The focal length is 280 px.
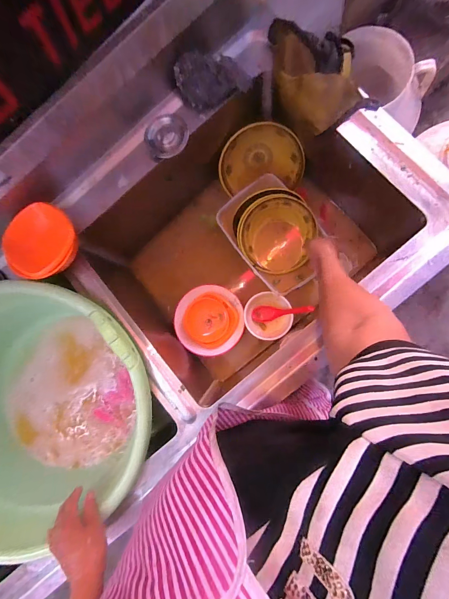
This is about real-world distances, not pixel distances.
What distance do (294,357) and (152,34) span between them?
0.569 metres

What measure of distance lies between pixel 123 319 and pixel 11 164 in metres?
0.299

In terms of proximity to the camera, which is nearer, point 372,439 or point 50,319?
point 372,439

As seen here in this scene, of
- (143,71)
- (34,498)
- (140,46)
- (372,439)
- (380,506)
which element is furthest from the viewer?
(34,498)

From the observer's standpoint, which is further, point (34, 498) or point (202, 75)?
point (34, 498)

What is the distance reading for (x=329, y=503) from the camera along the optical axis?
0.457 feet

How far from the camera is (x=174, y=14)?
1.453ft

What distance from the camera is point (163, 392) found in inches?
19.50

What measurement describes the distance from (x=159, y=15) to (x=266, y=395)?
0.624m

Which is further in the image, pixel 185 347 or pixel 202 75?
pixel 185 347

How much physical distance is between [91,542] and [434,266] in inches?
26.64

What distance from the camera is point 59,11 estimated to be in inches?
14.34

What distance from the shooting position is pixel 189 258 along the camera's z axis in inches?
28.74

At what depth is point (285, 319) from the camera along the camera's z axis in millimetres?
680

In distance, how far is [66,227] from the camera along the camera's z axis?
487mm

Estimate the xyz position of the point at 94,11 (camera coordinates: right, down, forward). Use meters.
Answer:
(-0.181, -0.401, 0.392)

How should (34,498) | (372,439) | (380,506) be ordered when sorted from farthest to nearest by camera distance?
(34,498) > (372,439) > (380,506)

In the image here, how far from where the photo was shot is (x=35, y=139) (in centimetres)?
45.2

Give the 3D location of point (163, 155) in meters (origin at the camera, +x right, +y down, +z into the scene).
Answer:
(-0.118, -0.279, 0.547)

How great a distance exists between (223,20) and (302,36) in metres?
0.148

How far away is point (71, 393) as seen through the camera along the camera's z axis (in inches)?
26.11

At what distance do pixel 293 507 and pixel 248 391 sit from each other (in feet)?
1.094

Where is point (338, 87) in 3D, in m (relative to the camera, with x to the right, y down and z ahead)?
(0.188, -0.350, 0.467)
